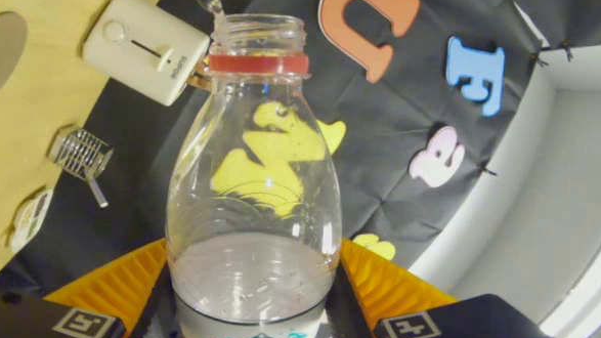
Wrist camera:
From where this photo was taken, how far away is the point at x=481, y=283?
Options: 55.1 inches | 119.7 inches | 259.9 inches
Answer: 55.1 inches
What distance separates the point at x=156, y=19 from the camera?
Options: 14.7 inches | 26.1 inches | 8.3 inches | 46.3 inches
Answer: 14.7 inches
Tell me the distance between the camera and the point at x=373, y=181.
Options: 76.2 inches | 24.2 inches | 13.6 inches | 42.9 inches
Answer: 42.9 inches
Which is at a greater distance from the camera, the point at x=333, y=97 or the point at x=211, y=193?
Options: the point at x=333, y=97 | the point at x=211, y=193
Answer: the point at x=333, y=97
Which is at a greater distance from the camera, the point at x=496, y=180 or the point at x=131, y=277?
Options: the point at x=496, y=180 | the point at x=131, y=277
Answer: the point at x=496, y=180
